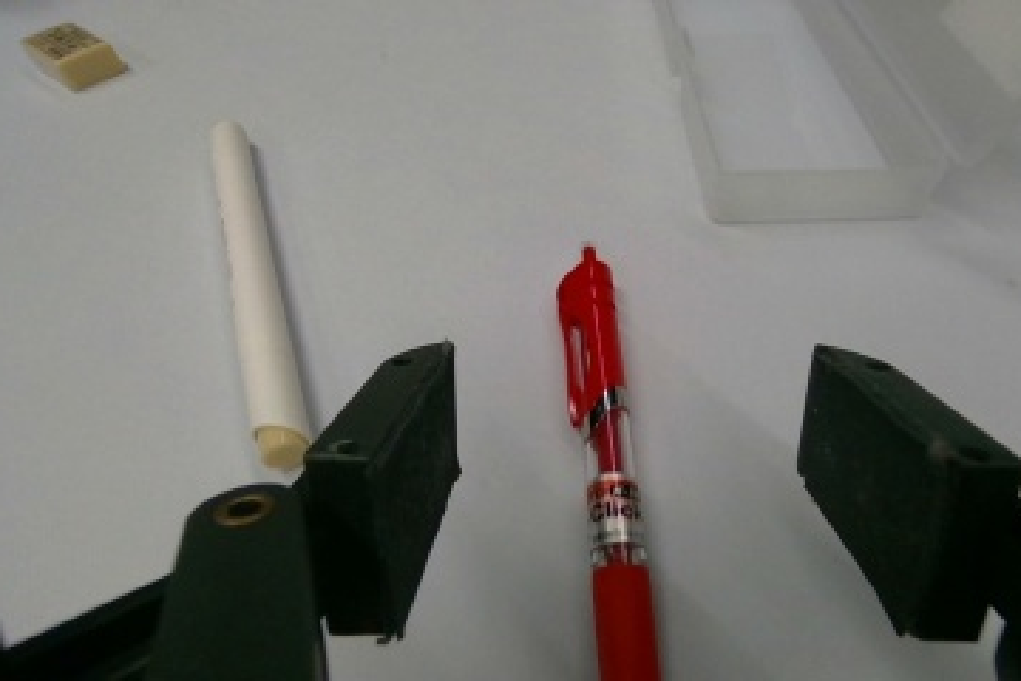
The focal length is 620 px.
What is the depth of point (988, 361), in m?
0.164
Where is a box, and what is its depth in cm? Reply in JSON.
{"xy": [852, 92], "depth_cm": 24.7}
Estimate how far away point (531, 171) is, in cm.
21.8
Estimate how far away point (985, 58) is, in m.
0.184
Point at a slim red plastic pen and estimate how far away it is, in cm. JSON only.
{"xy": [625, 631], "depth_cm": 11.6}
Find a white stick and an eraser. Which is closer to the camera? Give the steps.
White stick: pixel (276, 404), depth ≈ 14.6 cm
Eraser: pixel (72, 52), depth ≈ 25.3 cm
Depths: 14.6 < 25.3
Closer: white stick
